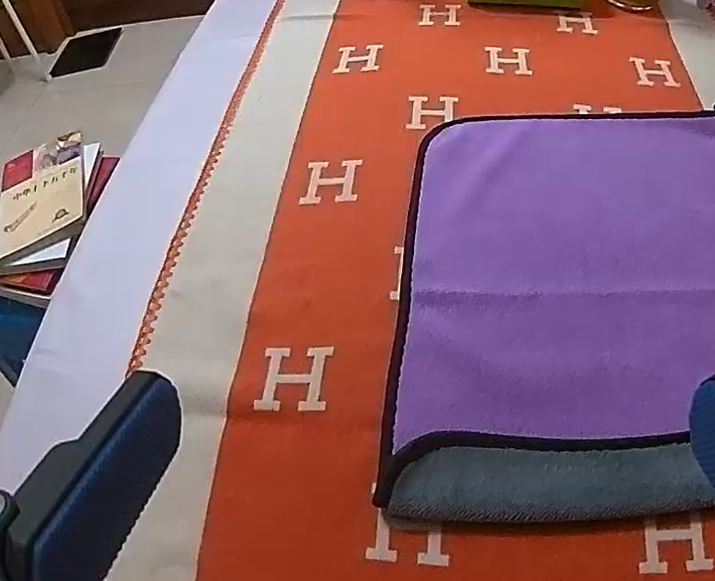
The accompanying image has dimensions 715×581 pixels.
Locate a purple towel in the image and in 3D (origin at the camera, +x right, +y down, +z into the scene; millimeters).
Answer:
(602, 278), at (169, -5, 401)

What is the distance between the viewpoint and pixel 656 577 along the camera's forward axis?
0.943ft

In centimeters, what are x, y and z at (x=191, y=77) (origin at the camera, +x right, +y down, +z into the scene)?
(-18.4, -22.3, 61.6)

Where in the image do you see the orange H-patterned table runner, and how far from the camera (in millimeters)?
[334,526], 337 millimeters

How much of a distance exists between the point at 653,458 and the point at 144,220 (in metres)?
0.425

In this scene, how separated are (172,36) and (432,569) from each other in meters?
2.256

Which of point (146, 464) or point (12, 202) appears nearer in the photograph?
point (146, 464)

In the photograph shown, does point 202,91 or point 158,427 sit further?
point 202,91

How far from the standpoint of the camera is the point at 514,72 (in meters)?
0.551

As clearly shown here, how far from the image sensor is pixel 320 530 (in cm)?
33.7

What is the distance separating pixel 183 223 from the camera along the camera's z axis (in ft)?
1.608

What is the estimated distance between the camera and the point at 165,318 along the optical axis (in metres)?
0.437

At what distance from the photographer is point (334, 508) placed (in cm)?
34.4

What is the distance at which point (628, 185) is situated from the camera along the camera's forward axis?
0.444 m

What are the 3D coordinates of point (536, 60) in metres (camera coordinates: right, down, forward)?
(0.178, -0.229, 0.561)

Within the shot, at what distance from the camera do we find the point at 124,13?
2199mm

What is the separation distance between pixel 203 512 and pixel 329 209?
0.250 metres

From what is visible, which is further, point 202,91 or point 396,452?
point 202,91

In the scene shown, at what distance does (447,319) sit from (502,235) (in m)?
0.082
